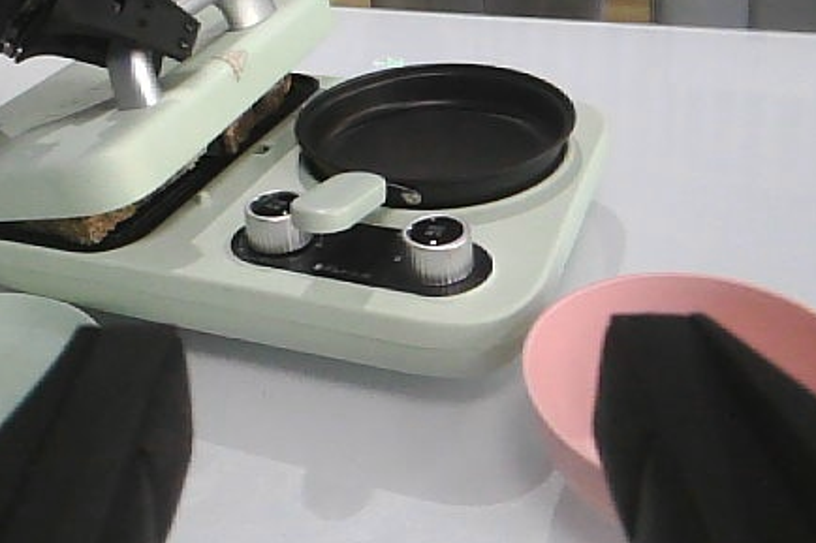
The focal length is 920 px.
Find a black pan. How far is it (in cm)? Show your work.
Pixel: (457, 134)
Edge pixels: (298, 136), (568, 136)
Size in the image = 568 - 298 = 270 px
Real size ~ 15.5 cm
Distance from the camera = focal length * real size / size in the image = 920 * 15.5 / 270 = 52.8 cm
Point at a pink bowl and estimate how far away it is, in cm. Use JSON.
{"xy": [800, 341], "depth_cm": 38.5}
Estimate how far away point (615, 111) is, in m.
0.72
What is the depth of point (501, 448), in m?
0.41
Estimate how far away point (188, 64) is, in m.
0.51
